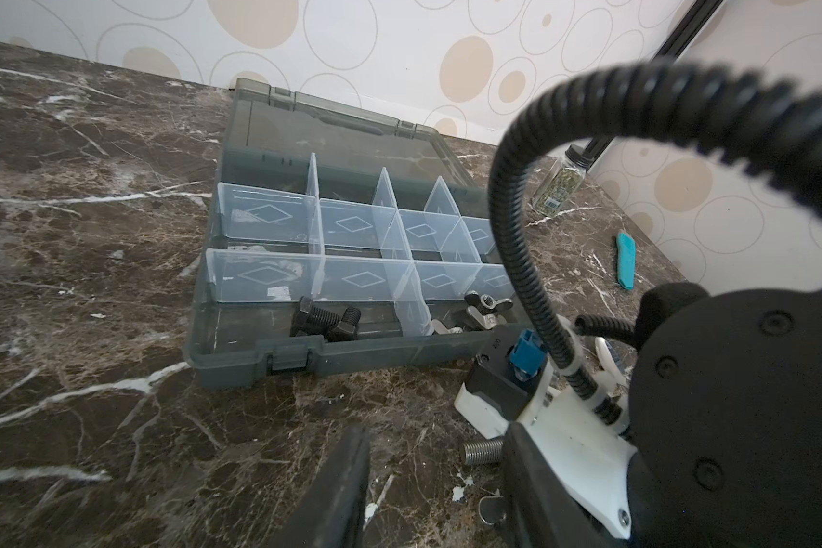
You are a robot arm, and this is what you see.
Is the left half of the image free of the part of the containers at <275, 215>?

No

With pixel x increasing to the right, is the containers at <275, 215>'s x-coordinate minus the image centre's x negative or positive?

Negative

